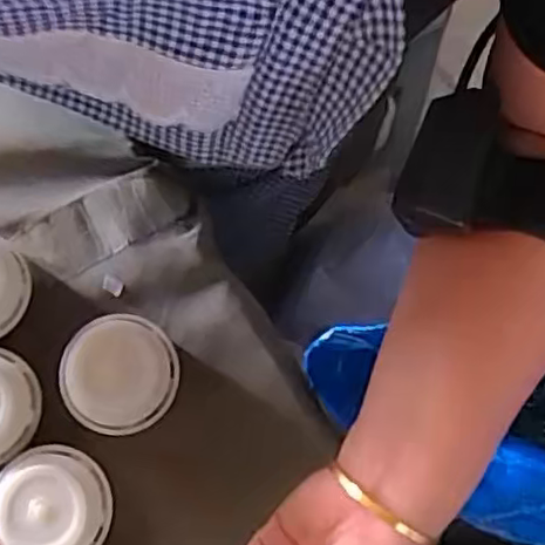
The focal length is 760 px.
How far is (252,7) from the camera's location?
26.6 cm

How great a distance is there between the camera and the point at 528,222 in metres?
0.357

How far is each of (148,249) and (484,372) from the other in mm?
226

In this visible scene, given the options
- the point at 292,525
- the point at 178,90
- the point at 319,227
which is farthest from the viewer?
the point at 319,227

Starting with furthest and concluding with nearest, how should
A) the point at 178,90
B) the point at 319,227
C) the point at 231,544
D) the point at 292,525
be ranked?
the point at 319,227, the point at 231,544, the point at 292,525, the point at 178,90

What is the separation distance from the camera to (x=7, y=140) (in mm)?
501

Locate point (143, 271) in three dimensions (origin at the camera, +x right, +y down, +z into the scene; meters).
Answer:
(-0.082, -0.001, 0.479)

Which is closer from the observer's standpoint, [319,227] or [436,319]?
[436,319]

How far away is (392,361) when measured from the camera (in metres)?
0.375

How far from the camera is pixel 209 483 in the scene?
0.460 metres

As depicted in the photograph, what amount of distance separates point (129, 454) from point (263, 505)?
0.086m

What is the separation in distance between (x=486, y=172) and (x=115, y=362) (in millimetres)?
219

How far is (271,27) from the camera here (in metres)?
0.271

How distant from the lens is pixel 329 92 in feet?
0.951

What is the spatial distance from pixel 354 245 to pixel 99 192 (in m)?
0.221

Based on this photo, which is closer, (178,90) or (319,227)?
(178,90)

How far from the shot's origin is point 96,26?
0.936 feet

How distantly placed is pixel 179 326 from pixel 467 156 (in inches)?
8.13

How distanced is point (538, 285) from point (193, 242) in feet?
0.722

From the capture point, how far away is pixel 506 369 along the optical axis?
356mm

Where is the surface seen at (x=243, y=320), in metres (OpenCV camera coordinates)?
(-0.019, 0.030, 0.480)

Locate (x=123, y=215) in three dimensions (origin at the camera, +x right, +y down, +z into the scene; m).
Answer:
(-0.096, -0.037, 0.485)
